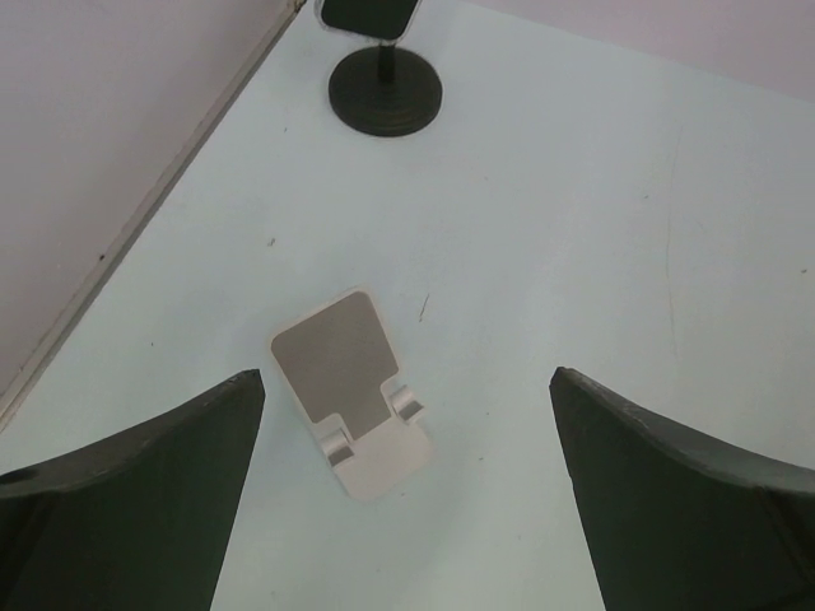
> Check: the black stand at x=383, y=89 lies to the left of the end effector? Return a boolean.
True
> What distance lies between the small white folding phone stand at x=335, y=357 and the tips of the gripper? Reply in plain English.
About 0.14 m straight-line.
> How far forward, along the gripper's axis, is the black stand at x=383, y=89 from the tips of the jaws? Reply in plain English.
Around 0.39 m forward.
